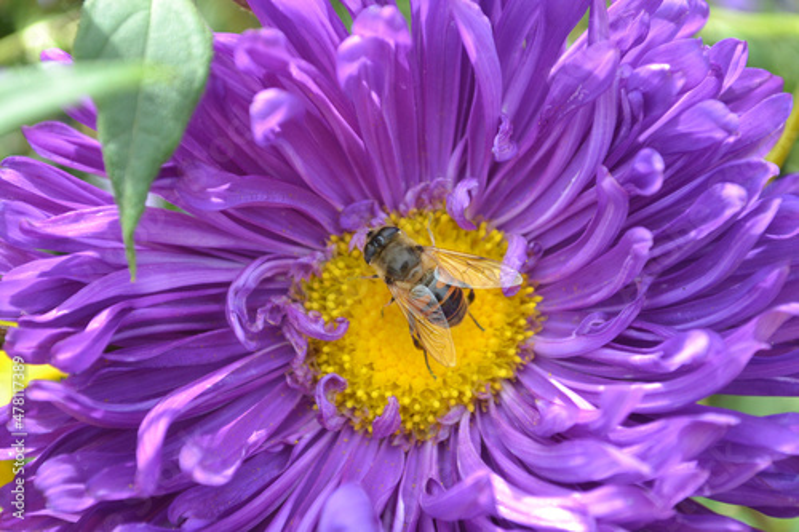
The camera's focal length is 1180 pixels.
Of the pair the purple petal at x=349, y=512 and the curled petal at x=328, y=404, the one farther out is the curled petal.
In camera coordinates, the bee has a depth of one hundred eighteen millimetres.
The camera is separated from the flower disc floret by one hundred nineteen millimetres.
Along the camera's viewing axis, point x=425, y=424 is one hundred seventeen millimetres out.
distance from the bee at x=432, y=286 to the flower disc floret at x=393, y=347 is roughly seven millimetres
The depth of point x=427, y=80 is one hundred ten millimetres.
